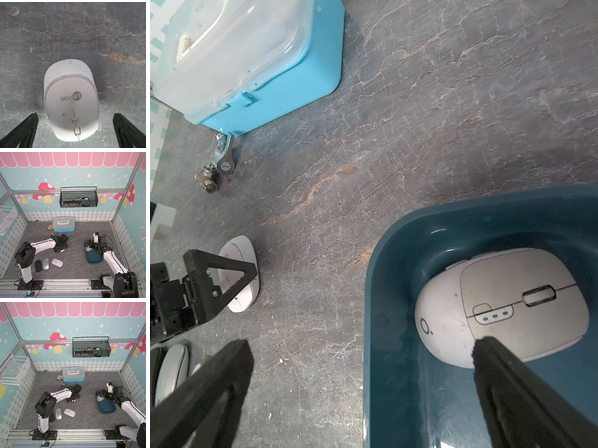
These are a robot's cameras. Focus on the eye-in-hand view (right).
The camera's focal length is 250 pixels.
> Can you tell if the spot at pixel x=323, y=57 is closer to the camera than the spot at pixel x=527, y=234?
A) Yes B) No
B
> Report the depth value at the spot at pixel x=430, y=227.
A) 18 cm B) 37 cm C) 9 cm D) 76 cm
A
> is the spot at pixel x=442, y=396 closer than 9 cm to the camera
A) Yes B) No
B
